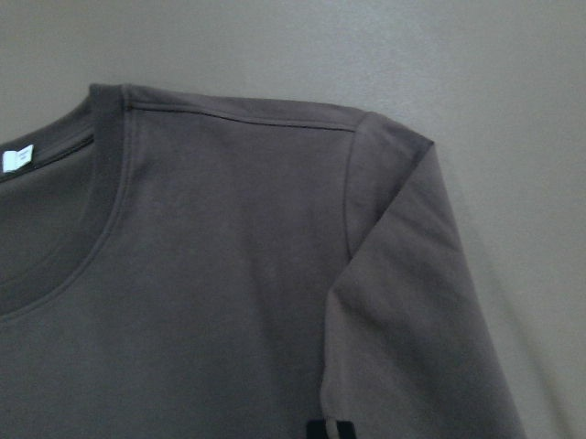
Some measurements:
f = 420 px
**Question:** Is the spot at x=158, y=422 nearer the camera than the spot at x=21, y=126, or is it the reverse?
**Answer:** spot at x=158, y=422

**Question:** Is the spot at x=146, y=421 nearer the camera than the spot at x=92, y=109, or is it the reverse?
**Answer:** spot at x=146, y=421

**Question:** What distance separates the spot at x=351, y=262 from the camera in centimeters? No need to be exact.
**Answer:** 21

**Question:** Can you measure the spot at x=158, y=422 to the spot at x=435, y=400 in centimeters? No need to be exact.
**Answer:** 13

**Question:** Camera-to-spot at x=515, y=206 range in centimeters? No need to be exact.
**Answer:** 21

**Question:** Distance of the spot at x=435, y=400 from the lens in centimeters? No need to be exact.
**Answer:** 19

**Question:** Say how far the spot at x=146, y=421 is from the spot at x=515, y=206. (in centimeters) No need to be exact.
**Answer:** 21

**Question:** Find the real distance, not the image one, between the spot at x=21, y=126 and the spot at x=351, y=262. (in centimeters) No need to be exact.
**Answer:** 21

